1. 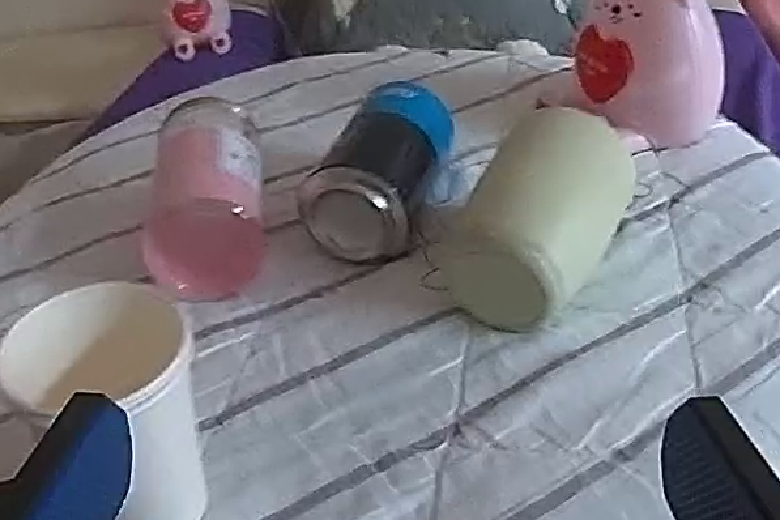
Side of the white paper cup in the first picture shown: left.
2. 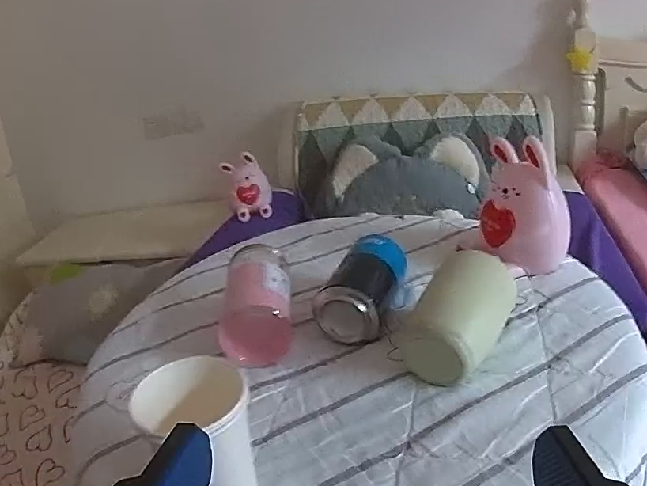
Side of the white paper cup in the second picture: left.
